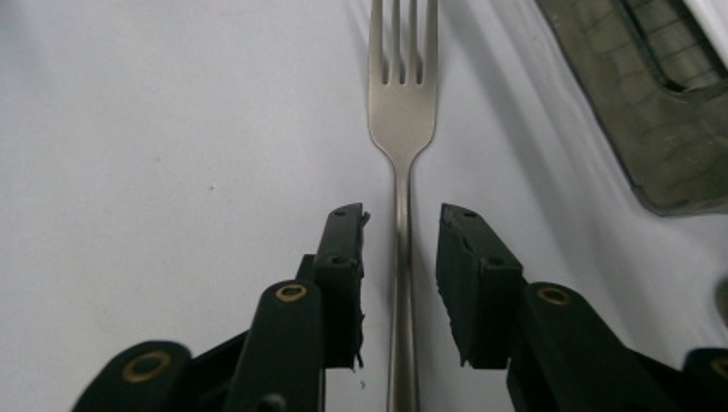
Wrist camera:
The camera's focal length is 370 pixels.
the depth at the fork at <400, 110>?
Roughly 0.128 m from the viewpoint.
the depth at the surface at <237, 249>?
Roughly 0.127 m from the viewpoint.
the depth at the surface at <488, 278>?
Roughly 0.070 m from the viewpoint.
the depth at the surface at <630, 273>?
Roughly 0.124 m from the viewpoint.
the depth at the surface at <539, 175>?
Roughly 0.127 m from the viewpoint.
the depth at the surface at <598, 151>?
Roughly 0.127 m from the viewpoint.
